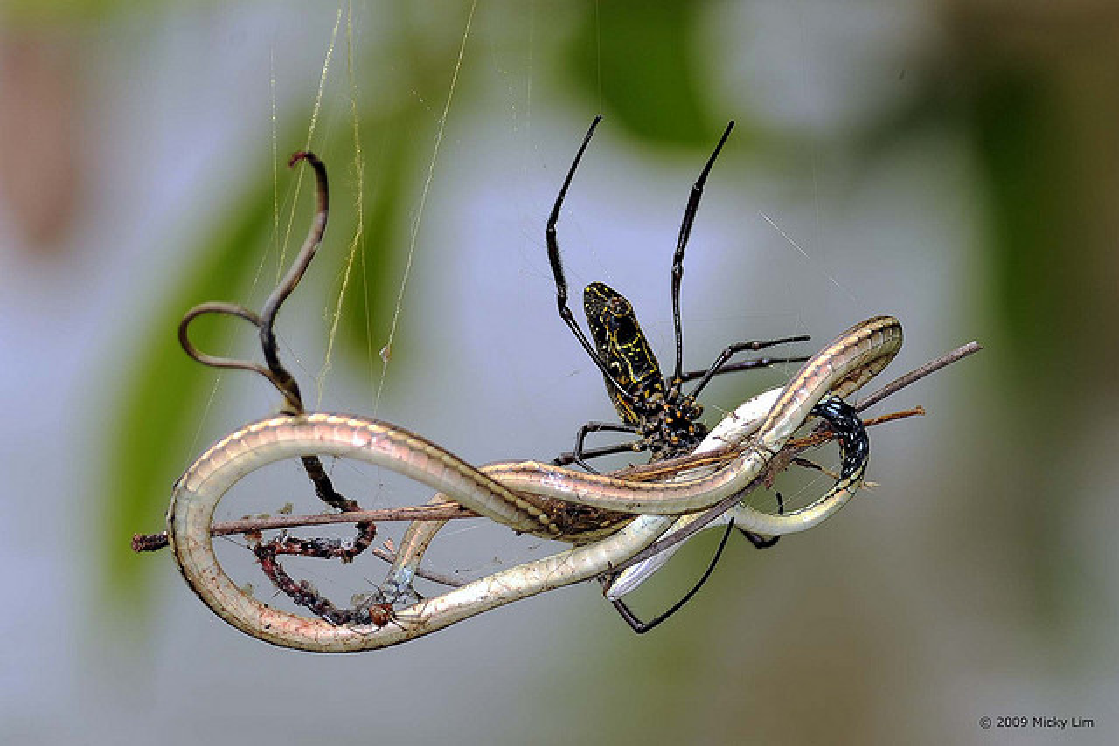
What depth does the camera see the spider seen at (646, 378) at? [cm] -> 36.4 cm, roughly.
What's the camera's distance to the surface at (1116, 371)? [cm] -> The camera is 44.8 cm from the surface at (1116, 371).
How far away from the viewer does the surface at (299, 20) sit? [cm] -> Depth: 43.3 cm.
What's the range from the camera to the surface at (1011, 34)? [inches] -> The surface at (1011, 34) sits about 16.5 in away.
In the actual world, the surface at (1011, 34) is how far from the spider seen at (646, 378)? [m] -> That's roughly 0.159 m.
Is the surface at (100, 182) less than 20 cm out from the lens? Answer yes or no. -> No.
